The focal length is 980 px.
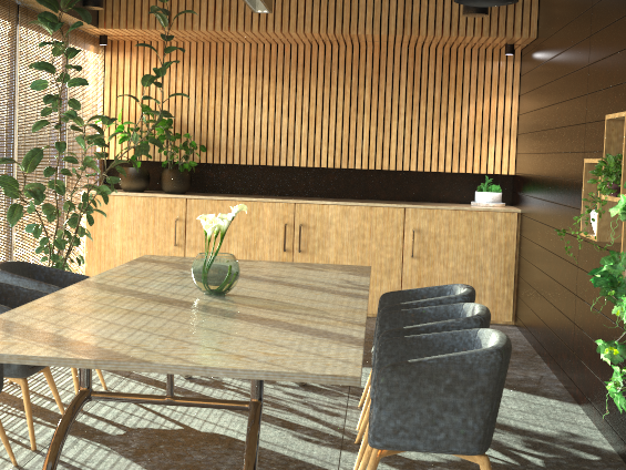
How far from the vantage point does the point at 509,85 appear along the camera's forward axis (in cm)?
1134

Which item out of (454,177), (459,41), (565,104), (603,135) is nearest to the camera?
(603,135)

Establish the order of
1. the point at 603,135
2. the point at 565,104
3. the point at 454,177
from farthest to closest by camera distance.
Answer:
the point at 454,177
the point at 565,104
the point at 603,135

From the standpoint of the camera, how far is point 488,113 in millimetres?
11382

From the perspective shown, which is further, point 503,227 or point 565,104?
point 503,227

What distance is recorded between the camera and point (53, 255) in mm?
9161

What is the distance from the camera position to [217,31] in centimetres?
1043

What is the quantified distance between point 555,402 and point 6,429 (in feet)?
13.1

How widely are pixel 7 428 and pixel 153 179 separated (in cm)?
611

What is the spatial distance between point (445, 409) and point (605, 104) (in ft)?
10.6

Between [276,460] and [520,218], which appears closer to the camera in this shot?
[276,460]

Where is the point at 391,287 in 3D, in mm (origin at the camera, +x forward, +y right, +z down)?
(11005, 869, 583)

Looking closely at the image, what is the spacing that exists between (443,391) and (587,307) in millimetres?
3026

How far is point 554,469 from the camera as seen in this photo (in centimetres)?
586

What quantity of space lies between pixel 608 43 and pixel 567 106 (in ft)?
4.77

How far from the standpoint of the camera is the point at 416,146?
11.5 meters

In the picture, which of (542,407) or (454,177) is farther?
(454,177)

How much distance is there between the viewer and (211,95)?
11578 millimetres

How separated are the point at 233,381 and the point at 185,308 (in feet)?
8.12

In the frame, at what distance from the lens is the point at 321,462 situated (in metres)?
5.75

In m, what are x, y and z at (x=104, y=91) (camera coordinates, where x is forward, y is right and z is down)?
(11.66, -2.51, -1.73)

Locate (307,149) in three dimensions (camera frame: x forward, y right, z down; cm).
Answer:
(1175, -7, -103)

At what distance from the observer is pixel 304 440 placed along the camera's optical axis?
618 centimetres
